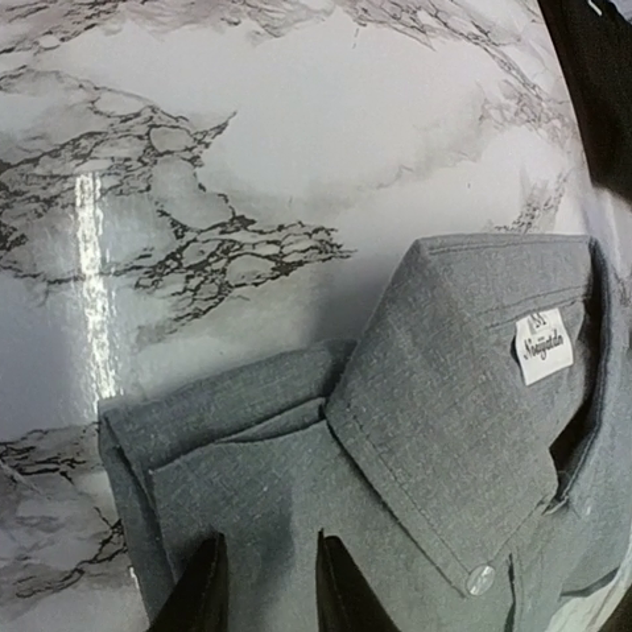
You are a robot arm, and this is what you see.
Which half of the frame is the worse place to drop a tool that must not touch the button located at (480, 579), right or left?
Answer:
right
Hand placement for shoving the button located at (480, 579) toward the gripper: right or left side of it, from the camera's view?
Answer:
right
